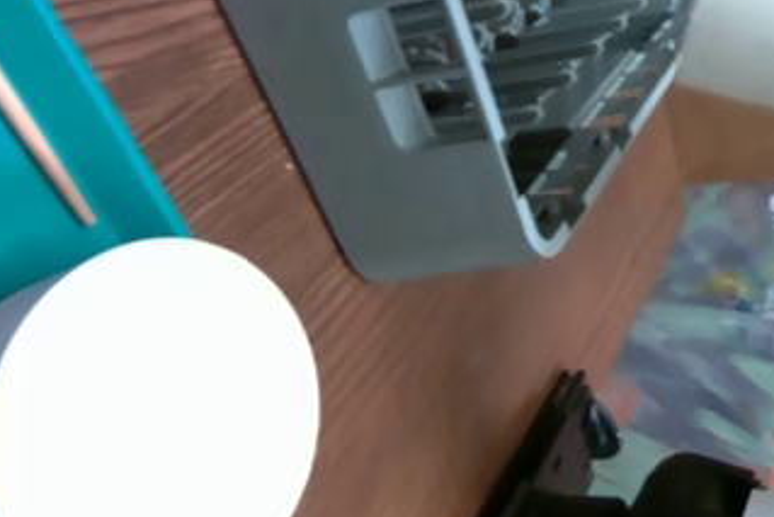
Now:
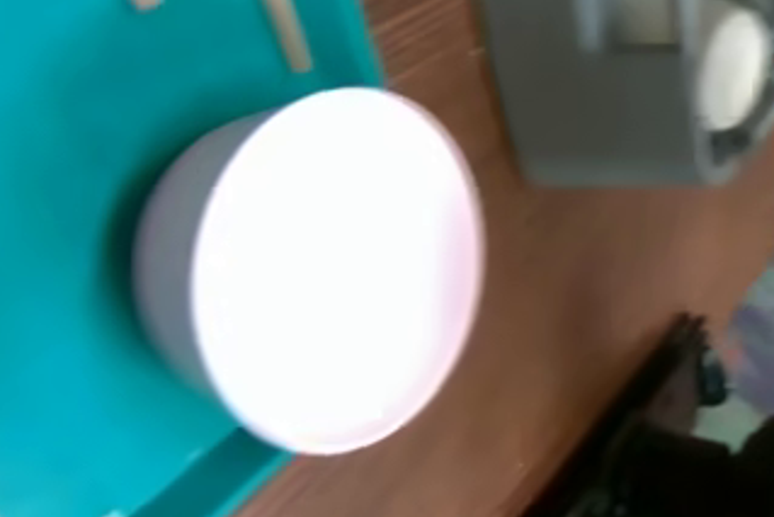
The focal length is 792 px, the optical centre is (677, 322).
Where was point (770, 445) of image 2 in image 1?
[659, 492]
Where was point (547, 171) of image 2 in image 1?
[385, 267]
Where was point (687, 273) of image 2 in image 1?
[563, 328]
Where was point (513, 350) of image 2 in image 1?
[382, 448]
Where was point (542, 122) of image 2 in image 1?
[369, 222]
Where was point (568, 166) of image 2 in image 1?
[405, 260]
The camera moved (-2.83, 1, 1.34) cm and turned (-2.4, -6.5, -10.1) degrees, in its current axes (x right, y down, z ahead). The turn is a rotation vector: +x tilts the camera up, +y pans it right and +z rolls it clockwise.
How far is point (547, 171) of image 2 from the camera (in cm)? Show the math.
Same point in image 1: (385, 267)
Lens distortion: small
Corrected for the turn = (385, 267) rotated by (2.4, 6.5, 10.1) degrees = (498, 195)
Shift in x = 498 - 547 = -49 px
Pixels from centre = 498 - 677 = -179 px
Depth = (focal length × move right - pixels from centre × move ahead) / shift = (792 × (-2.83) - (-179) × 1.34) / (-49) = (-2241.36 - (-239.86)) / (-49) = -2001.5 / (-49) = 40.8 cm
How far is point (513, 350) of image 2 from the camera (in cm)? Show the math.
Same point in image 1: (382, 448)
Lens distortion: small
Corrected for the turn = (382, 448) rotated by (2.4, 6.5, 10.1) degrees = (467, 367)
Shift in x = 467 - 513 = -46 px
Pixels from centre = 467 - 677 = -210 px
Depth = (focal length × move right - pixels from centre × move ahead) / shift = (792 × (-2.83) - (-210) × 1.34) / (-46) = (-2241.36 - (-281.4)) / (-46) = -1959.96 / (-46) = 42.6 cm
